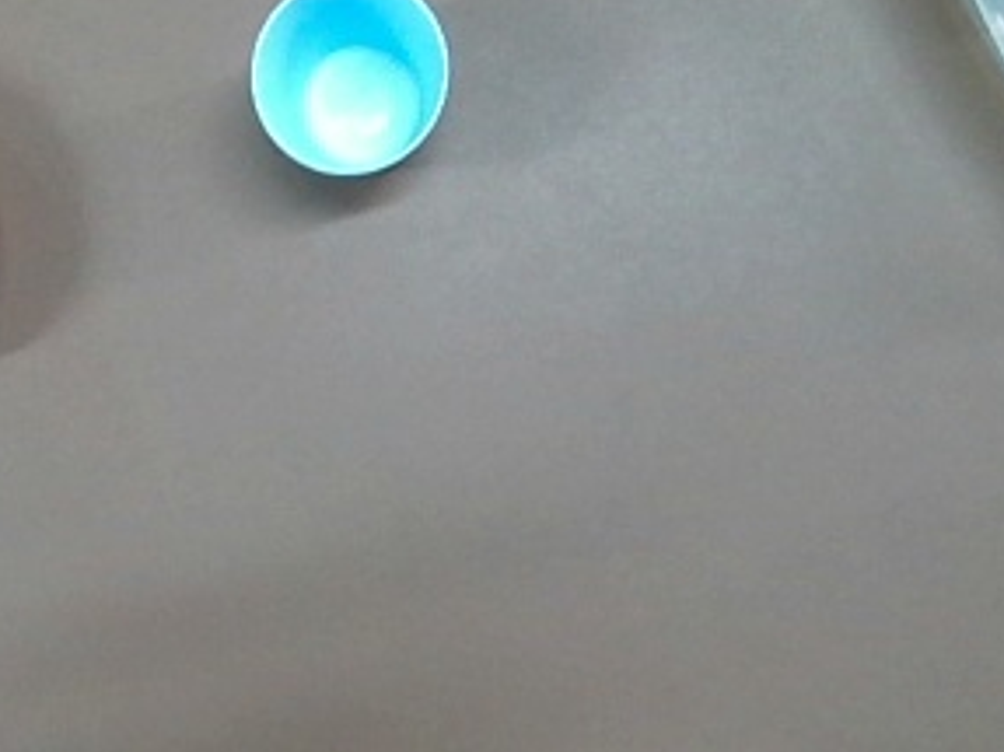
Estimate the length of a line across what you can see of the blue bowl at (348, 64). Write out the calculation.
Real size: about 8.2 cm
Edge pixels: (253, 73), (449, 73)
Size in pixels = 449 - 253 = 196 px
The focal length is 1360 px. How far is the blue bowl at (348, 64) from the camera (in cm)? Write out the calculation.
Depth = focal length * real size / size in pixels = 1360 * 8.2 / 196 = 56.9 cm
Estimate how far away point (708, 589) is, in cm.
61.8
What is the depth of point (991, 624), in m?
0.608
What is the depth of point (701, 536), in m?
0.615
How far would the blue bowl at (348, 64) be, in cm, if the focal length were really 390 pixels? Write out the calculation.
Depth = focal length * real size / size in pixels = 390 * 8.2 / 196 = 16.3 cm
